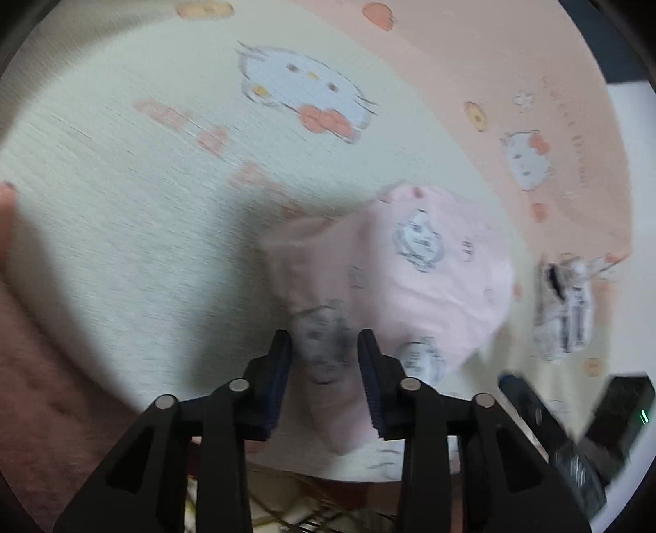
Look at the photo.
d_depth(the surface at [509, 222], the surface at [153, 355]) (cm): 22.1
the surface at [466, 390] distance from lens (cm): 18.5
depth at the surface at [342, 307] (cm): 11.5
